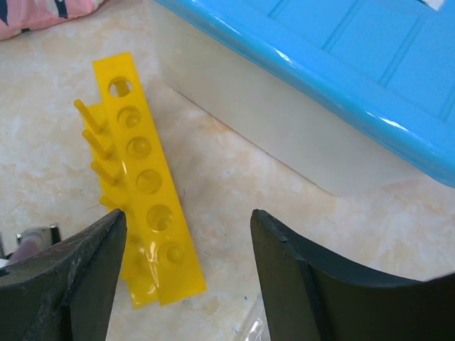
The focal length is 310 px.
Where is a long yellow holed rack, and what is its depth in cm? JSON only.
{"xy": [161, 273], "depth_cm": 24.3}
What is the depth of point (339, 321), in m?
0.06
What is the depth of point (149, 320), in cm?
31.7
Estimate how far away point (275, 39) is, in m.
0.19
